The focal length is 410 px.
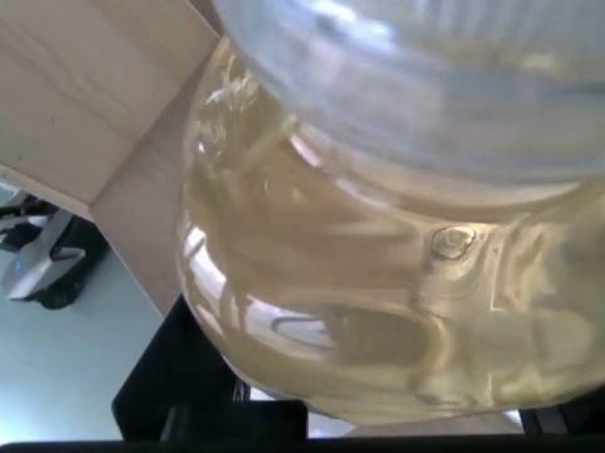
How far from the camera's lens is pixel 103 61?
57.2 cm

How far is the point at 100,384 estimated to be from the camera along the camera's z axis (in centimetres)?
143.8

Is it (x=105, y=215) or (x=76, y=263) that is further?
(x=76, y=263)

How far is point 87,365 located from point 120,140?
1.182 m

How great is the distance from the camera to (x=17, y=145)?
1.826ft

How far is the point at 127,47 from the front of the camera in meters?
0.578

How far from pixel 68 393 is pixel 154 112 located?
4.193 feet

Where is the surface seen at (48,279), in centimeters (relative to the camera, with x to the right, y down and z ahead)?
(-93.5, 19.8, 158.0)

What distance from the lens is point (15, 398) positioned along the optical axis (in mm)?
1597

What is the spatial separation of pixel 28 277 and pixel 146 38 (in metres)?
1.312

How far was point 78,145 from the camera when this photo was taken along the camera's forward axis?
1.958 ft

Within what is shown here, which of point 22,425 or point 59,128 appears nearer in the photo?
point 59,128

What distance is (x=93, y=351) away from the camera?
4.984ft

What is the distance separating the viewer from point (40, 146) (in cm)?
57.2

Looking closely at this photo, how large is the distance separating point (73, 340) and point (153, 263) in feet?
4.389

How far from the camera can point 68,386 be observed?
149.9 cm

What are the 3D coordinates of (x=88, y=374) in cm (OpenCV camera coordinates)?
(-74.3, 51.8, 148.4)

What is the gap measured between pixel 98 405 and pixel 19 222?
2.542ft

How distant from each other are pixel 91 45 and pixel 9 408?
1.593 metres

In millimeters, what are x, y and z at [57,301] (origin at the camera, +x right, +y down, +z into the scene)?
(-942, 290, 1648)

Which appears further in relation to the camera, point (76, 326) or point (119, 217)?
point (76, 326)
